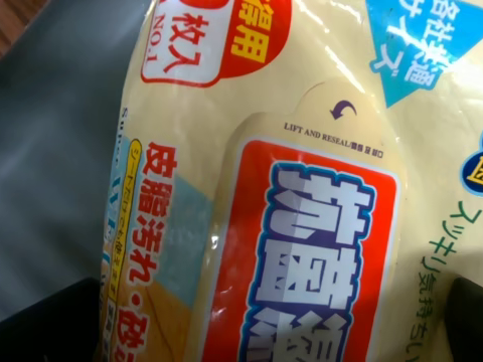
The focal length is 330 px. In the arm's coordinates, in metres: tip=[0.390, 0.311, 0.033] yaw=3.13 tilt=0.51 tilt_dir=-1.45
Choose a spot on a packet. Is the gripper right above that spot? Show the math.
Packet: pixel (334, 121)
Spot straight below the gripper: (266, 297)
Error right in the image ≈ 0.016 m
Error up in the image ≈ 0.046 m
Image right, in the arm's axes = (cos(yaw), sin(yaw)) = (cos(3.13), sin(3.13)) = (-1.000, 0.012)
Image up, in the arm's axes = (-sin(yaw), cos(yaw)) = (-0.012, -1.000)
Move = error right × image right + error up × image up = 0.016 × (-1.000, 0.012) + 0.046 × (-0.012, -1.000) = (-0.017, -0.046) m
Goal = tip + move = (0.390, 0.311) + (-0.017, -0.046) = (0.373, 0.265) m
Distance to move = √((-0.017)² + (-0.046)²) = 0.049 m
Lined up (within 0.02 m)? 0.049 ≥ 0.02, so no
